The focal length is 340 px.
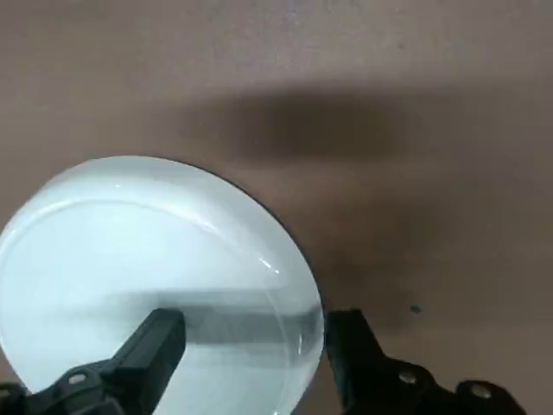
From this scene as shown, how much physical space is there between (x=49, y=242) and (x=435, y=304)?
18.3 cm

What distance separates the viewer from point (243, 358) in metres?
0.156

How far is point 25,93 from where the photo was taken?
0.508 ft

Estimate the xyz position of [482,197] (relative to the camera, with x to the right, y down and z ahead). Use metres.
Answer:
(0.088, -0.006, 0.143)

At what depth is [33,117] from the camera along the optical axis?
0.158 meters

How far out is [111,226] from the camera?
14.0 cm

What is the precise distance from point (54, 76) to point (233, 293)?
127 millimetres

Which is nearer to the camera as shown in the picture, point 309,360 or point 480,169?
point 480,169

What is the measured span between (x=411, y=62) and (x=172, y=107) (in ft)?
0.332

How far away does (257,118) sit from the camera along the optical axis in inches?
5.67

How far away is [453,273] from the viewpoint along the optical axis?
0.514 ft

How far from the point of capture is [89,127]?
15.6 cm

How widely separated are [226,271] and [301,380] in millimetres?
69

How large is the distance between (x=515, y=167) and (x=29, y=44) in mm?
215

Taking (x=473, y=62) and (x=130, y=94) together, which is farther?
(x=130, y=94)

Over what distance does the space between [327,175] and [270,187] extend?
27mm

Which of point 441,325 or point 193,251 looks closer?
point 193,251

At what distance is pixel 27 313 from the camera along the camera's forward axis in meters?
0.166

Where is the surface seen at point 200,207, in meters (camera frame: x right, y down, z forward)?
(-0.032, -0.002, 0.136)

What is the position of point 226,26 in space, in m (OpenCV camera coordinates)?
(-0.021, -0.074, 0.133)

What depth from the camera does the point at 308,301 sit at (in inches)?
6.11
